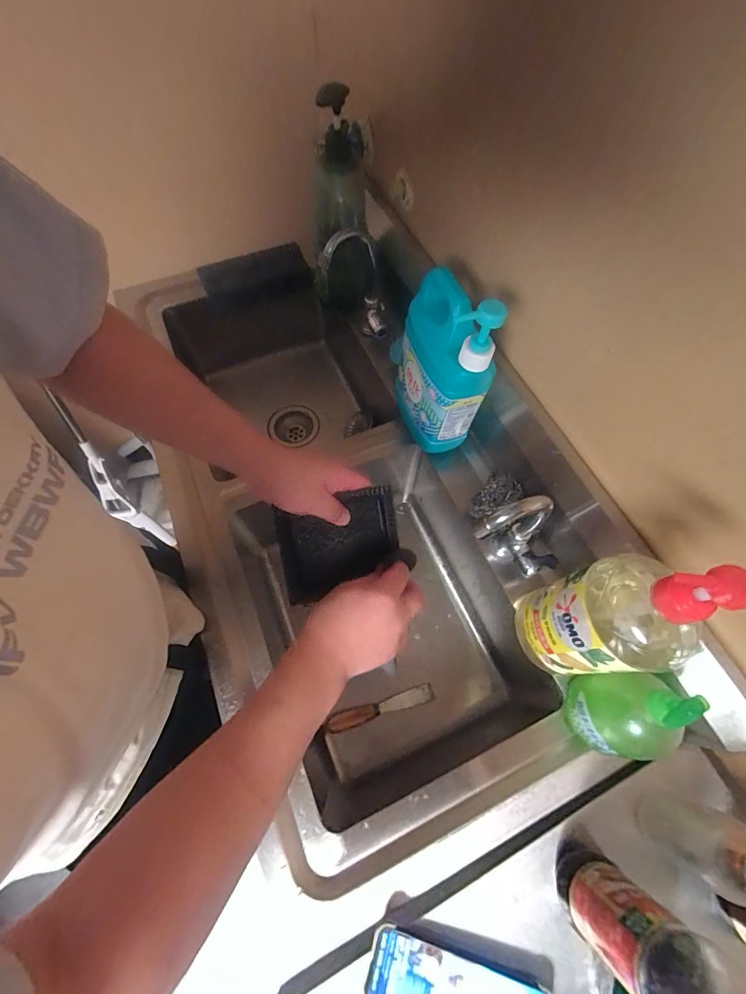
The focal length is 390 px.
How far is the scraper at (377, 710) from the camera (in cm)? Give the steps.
Endpoints: (322, 728), (433, 691)
Physical span ≈ 19.2 cm
Span in pixels = √((433 − 322)² + (728 − 691)²) = 117 px
Depth = focal length × physical span ÷ span in pixels = 390 × 19.2 ÷ 117 = 64.0 cm
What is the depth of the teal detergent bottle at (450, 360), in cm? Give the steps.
Endpoints: (465, 292), (415, 442)
Physical span ≈ 21.9 cm
Span in pixels = √((465 − 415)² + (442 − 292)²) = 158 px
Depth = focal length × physical span ÷ span in pixels = 390 × 21.9 ÷ 158 = 54.1 cm
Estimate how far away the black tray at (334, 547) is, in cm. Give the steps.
Endpoints: (281, 560), (396, 530)
Physical span ≈ 13.9 cm
Span in pixels = √((396 − 281)² + (560 − 530)²) = 119 px
Depth = focal length × physical span ÷ span in pixels = 390 × 13.9 ÷ 119 = 45.6 cm
